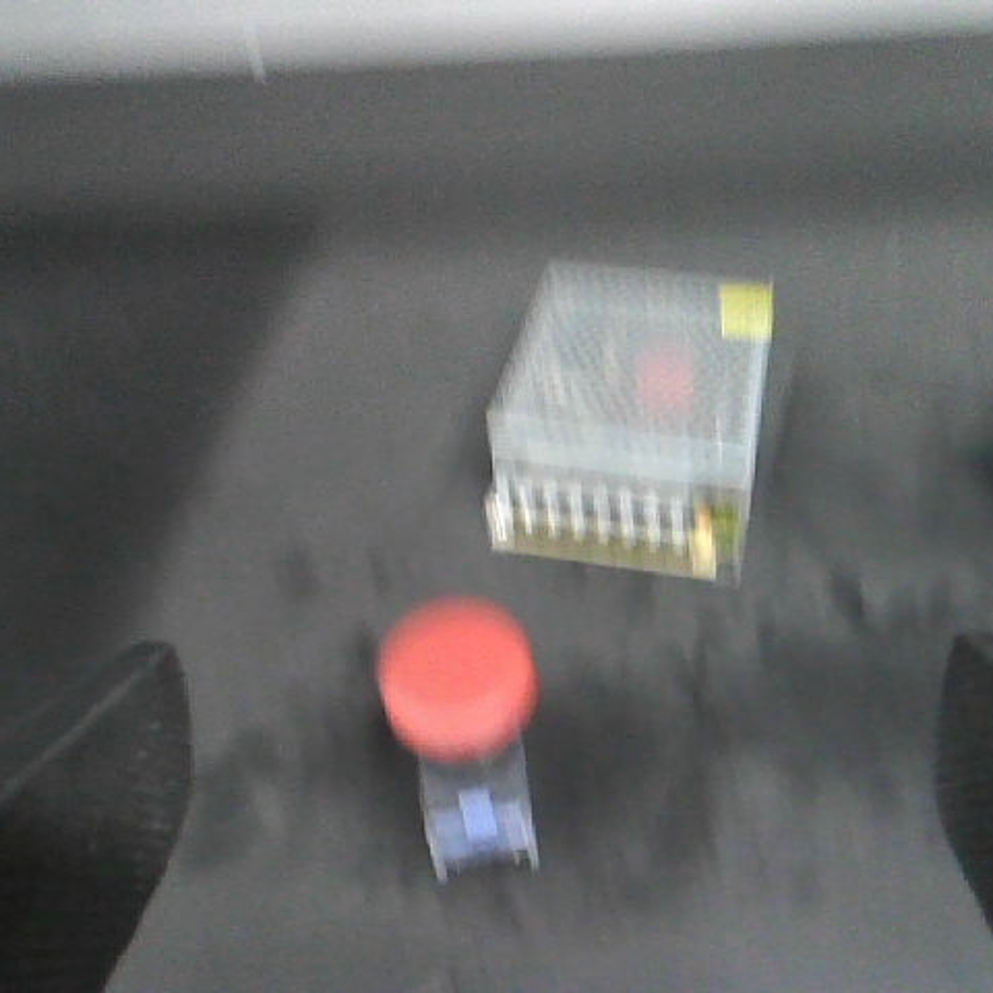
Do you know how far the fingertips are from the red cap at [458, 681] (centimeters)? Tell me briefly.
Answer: 14.8 cm from the fingertips.
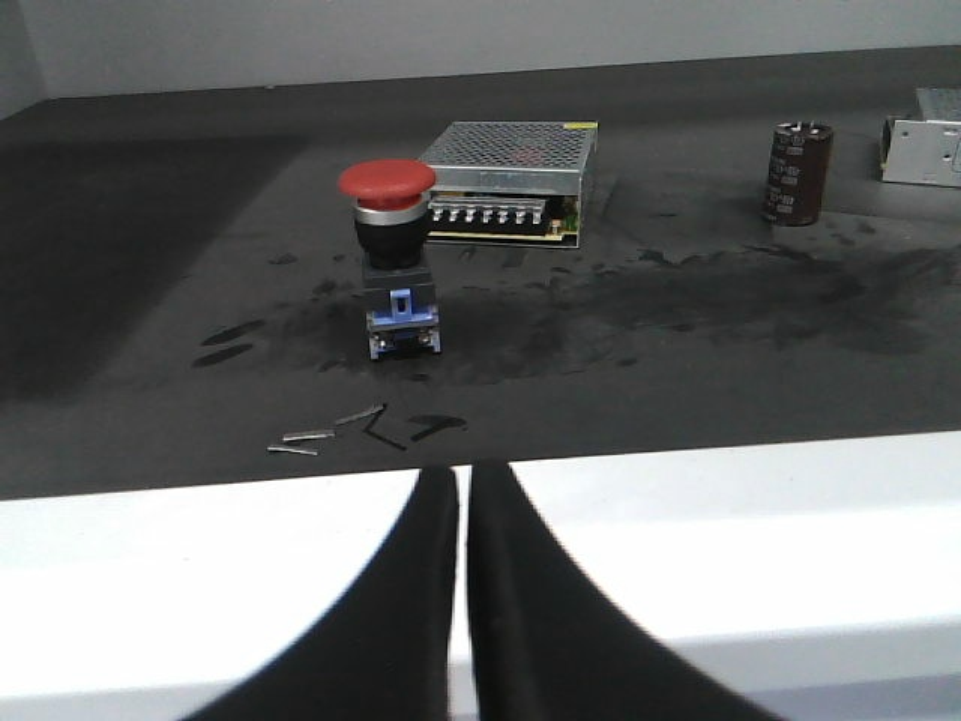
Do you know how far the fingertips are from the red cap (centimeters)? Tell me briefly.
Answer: 18.6 cm from the fingertips.
